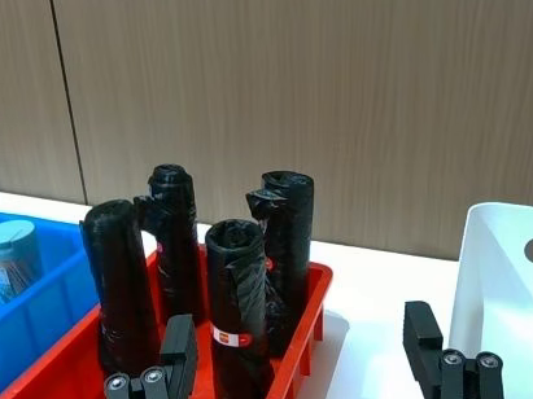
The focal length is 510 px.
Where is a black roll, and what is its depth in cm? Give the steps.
Position in the image: (243, 371)
Edges: (211, 328), (264, 324)
Size in the image = sqrt((264 - 211)^2 + (328 - 324)^2) = 53 px
Real size: about 3.7 cm
Depth = focal length * real size / size in the image = 510 * 3.7 / 53 = 35.6 cm
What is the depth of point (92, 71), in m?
0.68
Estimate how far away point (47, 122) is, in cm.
73.7
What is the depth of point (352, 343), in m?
0.48
